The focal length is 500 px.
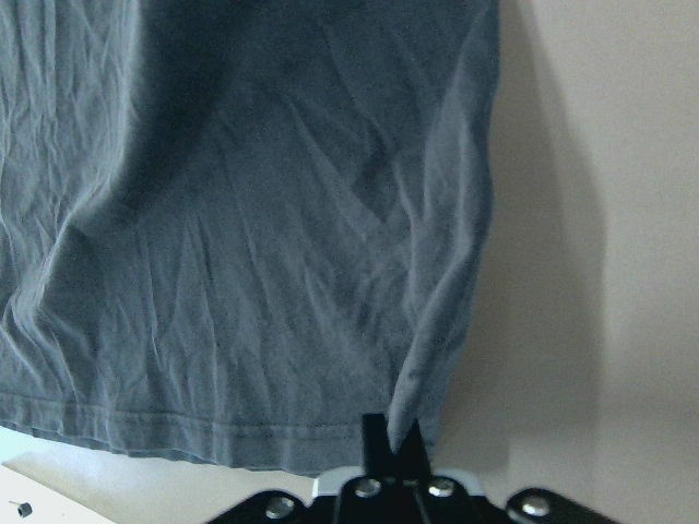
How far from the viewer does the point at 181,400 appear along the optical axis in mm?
281

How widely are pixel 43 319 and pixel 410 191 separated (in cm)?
26.3

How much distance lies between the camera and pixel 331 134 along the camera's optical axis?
207mm

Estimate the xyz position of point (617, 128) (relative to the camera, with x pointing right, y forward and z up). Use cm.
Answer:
(8.3, 15.7, 4.1)

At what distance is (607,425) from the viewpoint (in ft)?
0.569

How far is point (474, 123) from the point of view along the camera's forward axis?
0.574 ft

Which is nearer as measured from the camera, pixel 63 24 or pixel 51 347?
pixel 63 24

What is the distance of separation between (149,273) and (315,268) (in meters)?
0.113

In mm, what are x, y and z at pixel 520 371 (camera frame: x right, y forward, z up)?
(62, 185, -41)

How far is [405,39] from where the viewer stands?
18.5cm

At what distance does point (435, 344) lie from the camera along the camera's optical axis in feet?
0.564

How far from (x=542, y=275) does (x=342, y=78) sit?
10.7cm

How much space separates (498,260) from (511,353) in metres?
0.035

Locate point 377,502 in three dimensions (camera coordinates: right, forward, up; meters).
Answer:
(0.006, 0.105, -0.051)

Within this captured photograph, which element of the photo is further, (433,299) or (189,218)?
(189,218)

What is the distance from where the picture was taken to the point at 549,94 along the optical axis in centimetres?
16.6

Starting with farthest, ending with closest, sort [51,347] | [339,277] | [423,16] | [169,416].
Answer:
[51,347] > [169,416] > [339,277] > [423,16]

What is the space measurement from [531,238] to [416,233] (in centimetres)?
4.1

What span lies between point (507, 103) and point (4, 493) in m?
0.476

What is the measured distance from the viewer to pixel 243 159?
233 mm

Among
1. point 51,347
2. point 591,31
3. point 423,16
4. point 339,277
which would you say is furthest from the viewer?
point 51,347

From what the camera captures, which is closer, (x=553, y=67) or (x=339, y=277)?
(x=553, y=67)

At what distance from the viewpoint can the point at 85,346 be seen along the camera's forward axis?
1.053 ft
